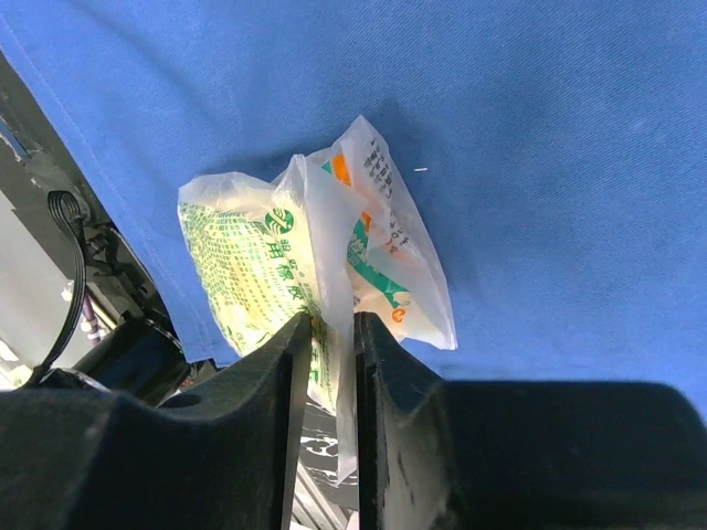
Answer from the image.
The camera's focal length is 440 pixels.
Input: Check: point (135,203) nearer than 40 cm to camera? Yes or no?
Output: yes
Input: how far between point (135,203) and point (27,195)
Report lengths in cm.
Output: 11.7 cm
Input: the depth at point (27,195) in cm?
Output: 28.5 cm
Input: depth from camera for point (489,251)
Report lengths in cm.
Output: 15.4 cm
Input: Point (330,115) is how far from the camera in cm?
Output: 14.6 cm
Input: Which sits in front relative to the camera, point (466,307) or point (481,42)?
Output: point (481,42)
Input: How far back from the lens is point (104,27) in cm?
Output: 16.2 cm
